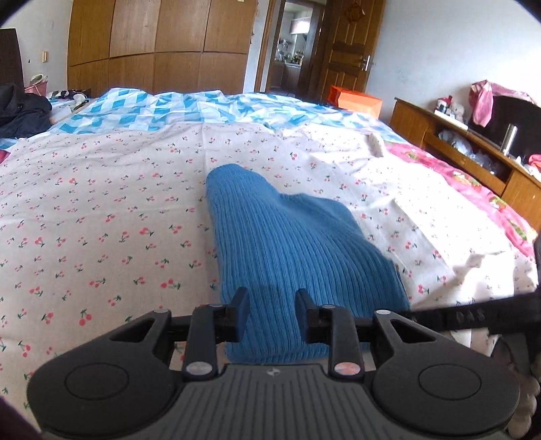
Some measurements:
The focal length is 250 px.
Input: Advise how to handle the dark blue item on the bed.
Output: Grip it gently by an edge and lift it slowly so that it doesn't bunch up or drag the sheet along.
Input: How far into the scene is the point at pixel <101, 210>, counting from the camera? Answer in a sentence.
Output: The depth at the point at pixel <101, 210> is 0.290 meters.
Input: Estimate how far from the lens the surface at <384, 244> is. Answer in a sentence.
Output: From the viewpoint of this photo, the surface at <384, 244> is 0.335 meters away.
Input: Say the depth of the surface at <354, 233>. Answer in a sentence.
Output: As far as I can tell, the surface at <354, 233> is 0.258 meters from the camera.
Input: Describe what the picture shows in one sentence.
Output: A folded dark blue cloth lies on a bed covered with a white sheet with a small red pattern, with a black gripper in the foreground and wooden cabinets and an open door behind.
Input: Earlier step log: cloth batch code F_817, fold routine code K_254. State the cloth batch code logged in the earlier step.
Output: The cloth batch code was F_817.
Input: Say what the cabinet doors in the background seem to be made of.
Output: Brown wood
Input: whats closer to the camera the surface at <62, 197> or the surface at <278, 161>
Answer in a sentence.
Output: In the comparison between the surface at <62, 197> and the surface at <278, 161>, the closer to the camera is the surface at <62, 197>.
